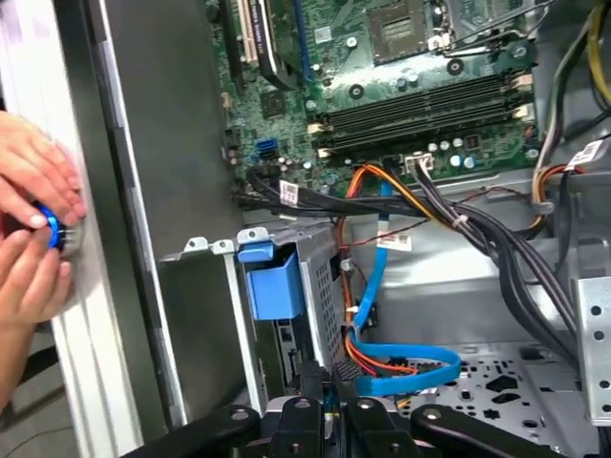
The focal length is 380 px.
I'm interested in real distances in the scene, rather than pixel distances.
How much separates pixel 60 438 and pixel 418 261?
4.842 feet

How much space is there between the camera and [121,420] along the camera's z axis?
45.5 centimetres

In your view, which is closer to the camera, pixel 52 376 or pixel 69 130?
pixel 69 130

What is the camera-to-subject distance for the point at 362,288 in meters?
0.298

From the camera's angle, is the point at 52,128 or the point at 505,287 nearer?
the point at 505,287

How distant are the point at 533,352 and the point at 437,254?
0.350 ft

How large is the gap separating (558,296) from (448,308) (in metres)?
0.128

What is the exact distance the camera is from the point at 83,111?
19.6 centimetres

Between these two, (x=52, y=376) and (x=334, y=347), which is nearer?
(x=334, y=347)

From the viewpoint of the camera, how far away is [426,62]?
0.950ft

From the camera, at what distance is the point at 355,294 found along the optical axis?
28.3 cm

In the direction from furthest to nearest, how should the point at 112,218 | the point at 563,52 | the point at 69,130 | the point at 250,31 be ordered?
the point at 69,130 > the point at 250,31 > the point at 563,52 > the point at 112,218

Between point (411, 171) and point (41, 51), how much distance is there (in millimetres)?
440

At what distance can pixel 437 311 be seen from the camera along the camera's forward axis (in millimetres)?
326

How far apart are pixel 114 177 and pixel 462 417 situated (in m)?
0.188

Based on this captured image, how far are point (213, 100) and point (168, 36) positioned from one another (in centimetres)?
6.8

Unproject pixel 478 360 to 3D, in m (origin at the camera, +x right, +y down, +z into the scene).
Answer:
(0.145, 0.105, 0.310)

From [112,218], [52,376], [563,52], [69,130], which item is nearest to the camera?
[112,218]

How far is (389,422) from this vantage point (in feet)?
0.338

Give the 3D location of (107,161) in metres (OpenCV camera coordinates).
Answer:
(-0.102, -0.037, 0.196)

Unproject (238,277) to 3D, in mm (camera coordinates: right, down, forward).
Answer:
(-35, 24, 205)

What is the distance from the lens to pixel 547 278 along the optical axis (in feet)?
0.681

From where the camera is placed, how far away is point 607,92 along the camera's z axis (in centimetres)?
23.3
